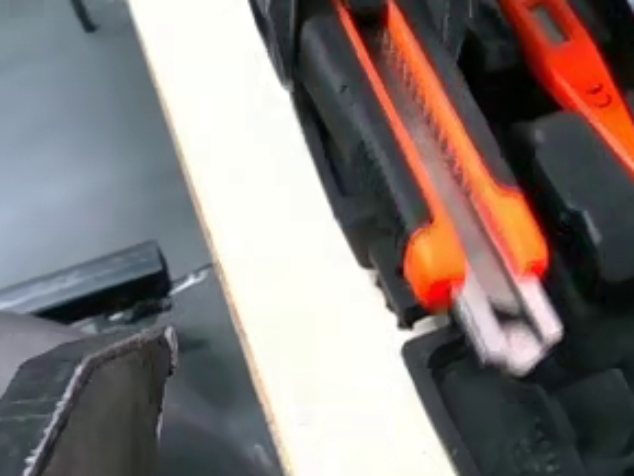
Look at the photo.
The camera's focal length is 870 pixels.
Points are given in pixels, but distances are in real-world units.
The Euclidean distance from point (446, 115) to point (36, 457) measures 14 cm.
From the look of it, point (14, 468) is 6 cm from the camera.
The real-world distance between point (14, 468) and point (474, 200) is approximately 13 cm.
In the real scene, point (510, 207) and point (334, 461) are separated by 7 cm, point to point.
Point (334, 461) is at a depth of 20 cm.
Seen from the camera, point (510, 207) lies at a depth of 17 cm.
Measured from the camera, point (474, 200) is 18 cm away.
